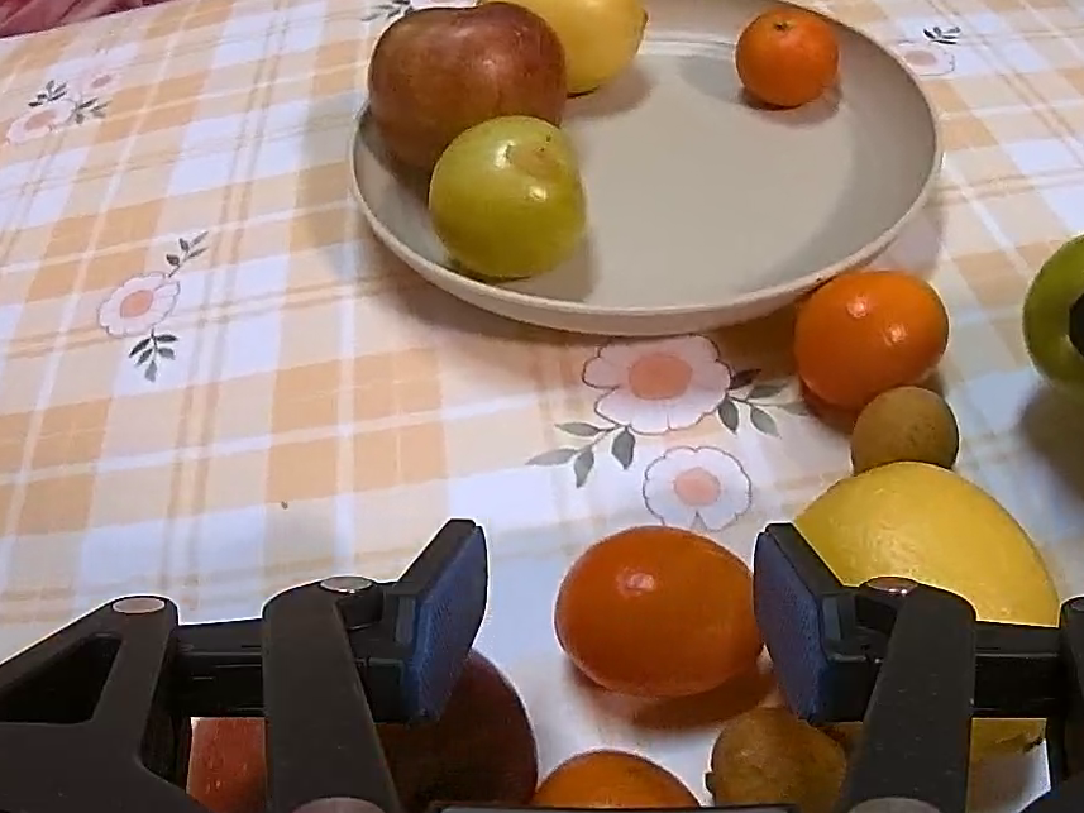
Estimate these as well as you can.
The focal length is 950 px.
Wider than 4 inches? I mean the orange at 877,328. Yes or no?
No.
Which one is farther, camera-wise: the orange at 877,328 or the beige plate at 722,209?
beige plate
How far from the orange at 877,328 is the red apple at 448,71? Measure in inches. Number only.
5.8
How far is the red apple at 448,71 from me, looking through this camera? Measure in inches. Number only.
11.0
